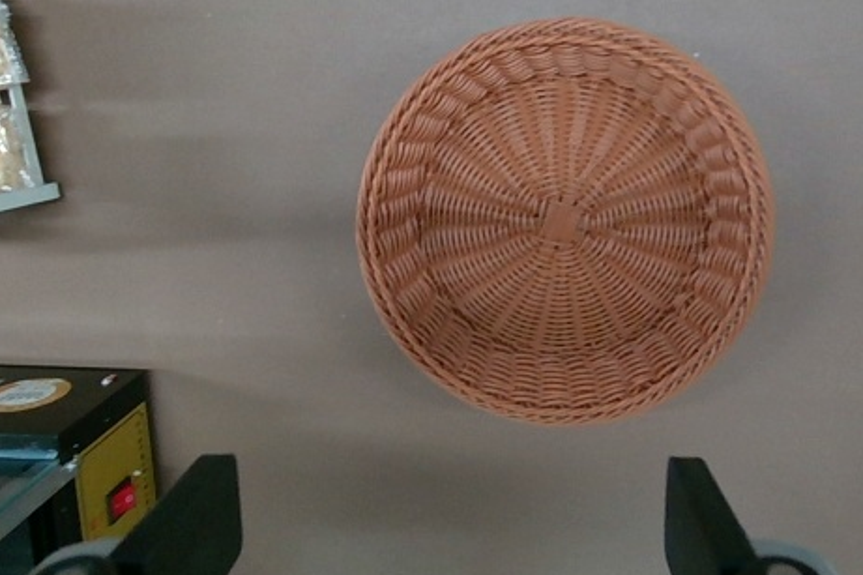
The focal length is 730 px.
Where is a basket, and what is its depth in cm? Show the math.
Position in the image: (568, 197)
Edges: (358, 221), (772, 221)
Size in the image = 772 − 358 = 414 px
Real size ≈ 29.0 cm
Depth = focal length × real size / size in the image = 730 × 29.0 / 414 = 51.1 cm
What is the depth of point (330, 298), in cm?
59.1
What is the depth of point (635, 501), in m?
0.616
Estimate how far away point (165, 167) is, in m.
0.576
